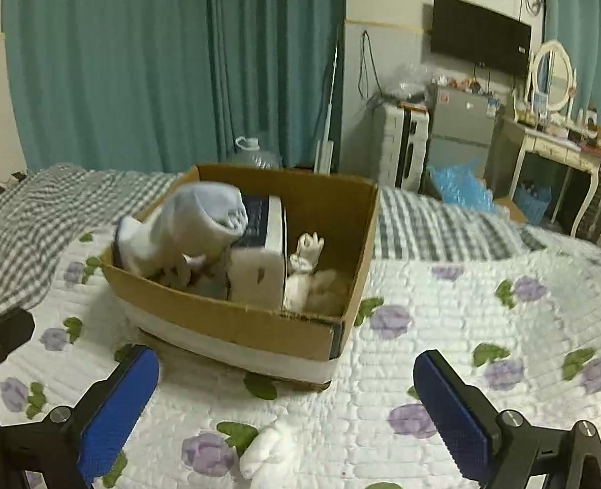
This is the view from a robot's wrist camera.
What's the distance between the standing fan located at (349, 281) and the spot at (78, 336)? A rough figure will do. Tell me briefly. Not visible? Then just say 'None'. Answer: None
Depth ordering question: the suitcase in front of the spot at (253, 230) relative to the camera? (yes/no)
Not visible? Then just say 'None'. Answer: No
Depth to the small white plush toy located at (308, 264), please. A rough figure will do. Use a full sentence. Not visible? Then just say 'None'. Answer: The camera sees the small white plush toy located at (308, 264) at a depth of 33 centimeters.
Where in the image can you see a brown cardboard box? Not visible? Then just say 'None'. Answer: (236, 320)
